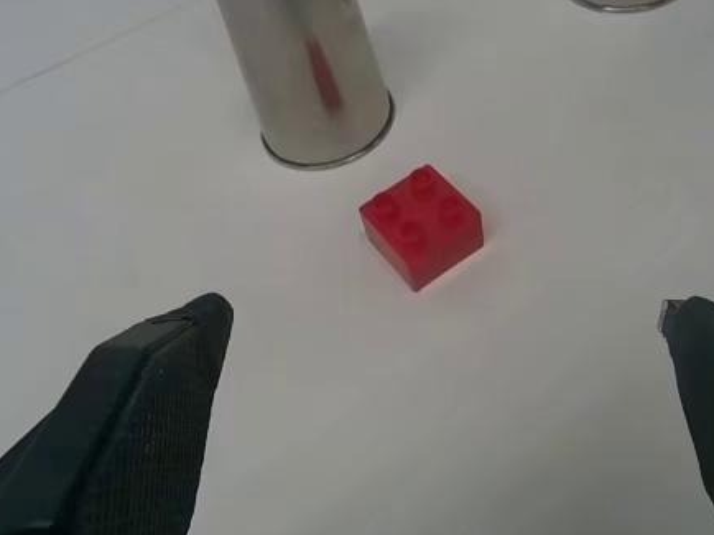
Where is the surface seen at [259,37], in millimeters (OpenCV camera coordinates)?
(-34, -80, 227)

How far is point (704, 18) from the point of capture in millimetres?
263

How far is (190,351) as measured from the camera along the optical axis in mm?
86

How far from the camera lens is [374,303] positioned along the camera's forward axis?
226 mm

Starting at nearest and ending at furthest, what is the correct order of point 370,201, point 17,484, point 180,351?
point 17,484 → point 180,351 → point 370,201

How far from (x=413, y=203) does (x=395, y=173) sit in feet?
0.123

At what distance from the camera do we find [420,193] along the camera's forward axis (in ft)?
0.732

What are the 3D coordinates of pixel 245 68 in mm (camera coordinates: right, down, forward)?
(-41, -74, 243)

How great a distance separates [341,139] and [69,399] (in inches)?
7.99

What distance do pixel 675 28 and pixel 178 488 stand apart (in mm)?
272

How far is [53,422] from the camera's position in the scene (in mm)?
67

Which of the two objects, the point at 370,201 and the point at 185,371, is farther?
the point at 370,201

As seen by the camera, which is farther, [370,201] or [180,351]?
[370,201]

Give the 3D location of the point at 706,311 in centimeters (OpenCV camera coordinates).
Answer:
(4.8, 0.6, 8.7)

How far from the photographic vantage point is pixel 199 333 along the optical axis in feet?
0.298

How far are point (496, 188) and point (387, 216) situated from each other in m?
0.048

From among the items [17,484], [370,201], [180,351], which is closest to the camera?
[17,484]

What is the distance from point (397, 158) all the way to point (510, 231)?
5.9 centimetres

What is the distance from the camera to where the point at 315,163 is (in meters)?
0.268

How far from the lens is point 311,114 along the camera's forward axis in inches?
9.83

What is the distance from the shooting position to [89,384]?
2.81 inches
